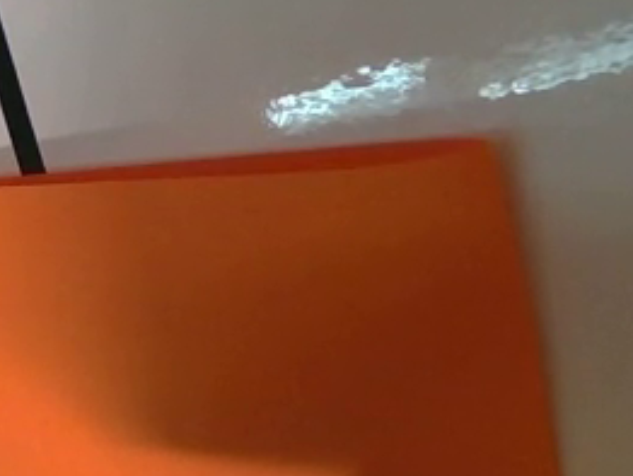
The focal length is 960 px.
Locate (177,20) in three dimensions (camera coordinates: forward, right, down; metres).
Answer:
(0.083, -0.012, -0.019)

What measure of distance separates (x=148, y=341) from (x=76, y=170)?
19mm

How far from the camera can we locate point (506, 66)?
70 mm

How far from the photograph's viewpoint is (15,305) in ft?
0.347

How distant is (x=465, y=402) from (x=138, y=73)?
0.041 m

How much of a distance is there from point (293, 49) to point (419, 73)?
0.011m

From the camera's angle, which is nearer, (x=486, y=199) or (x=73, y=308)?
(x=486, y=199)

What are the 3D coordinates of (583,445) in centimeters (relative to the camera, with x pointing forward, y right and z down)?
(7.7, 2.0, 1.6)

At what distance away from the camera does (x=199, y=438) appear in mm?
98

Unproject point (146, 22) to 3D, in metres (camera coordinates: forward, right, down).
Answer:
(0.085, -0.015, -0.019)

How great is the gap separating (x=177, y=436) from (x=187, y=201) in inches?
1.05

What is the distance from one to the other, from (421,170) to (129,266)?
0.110 feet

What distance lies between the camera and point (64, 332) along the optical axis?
0.338 ft

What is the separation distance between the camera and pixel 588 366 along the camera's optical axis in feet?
0.245

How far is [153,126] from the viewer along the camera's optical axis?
89mm

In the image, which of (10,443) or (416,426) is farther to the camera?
(10,443)

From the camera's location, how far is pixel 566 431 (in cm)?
7.7

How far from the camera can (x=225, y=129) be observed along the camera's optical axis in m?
0.084

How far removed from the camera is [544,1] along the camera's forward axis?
6.7 cm

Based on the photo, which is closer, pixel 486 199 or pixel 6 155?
pixel 486 199

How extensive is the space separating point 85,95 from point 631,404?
55 mm
